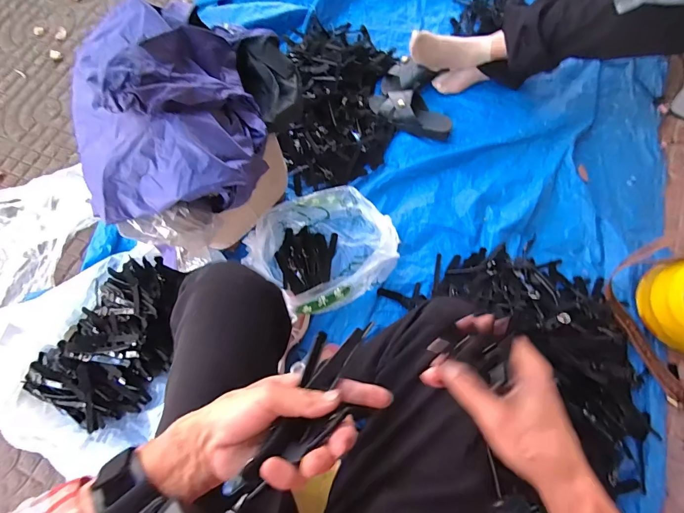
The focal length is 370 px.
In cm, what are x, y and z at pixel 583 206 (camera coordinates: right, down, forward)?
(57.7, -12.0, 87.2)

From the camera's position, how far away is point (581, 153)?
926mm

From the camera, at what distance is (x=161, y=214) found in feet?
1.81

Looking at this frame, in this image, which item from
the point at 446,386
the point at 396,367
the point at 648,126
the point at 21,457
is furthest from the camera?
the point at 648,126

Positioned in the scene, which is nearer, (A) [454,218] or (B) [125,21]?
(B) [125,21]

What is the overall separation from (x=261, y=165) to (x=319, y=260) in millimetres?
277

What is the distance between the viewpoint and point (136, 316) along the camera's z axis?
70.9 centimetres

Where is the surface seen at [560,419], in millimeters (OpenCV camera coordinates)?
(151, 112, 252)

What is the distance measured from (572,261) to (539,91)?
498 mm

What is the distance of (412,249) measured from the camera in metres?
0.87

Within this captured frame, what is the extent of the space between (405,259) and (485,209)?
22.9cm

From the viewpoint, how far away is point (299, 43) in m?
1.02

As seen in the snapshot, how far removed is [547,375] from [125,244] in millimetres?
895

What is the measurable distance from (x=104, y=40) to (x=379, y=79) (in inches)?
27.51

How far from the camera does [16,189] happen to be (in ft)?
3.12

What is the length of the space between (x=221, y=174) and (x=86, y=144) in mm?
213

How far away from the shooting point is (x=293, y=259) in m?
0.83

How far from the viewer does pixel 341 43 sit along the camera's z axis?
105.2 cm

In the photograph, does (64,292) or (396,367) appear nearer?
(396,367)

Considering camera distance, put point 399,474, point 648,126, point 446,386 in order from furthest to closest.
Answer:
point 648,126
point 399,474
point 446,386

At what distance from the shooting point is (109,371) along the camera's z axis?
2.280ft

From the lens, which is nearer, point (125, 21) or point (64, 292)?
point (125, 21)

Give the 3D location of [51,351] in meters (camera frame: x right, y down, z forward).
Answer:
(-0.584, 0.190, 0.736)
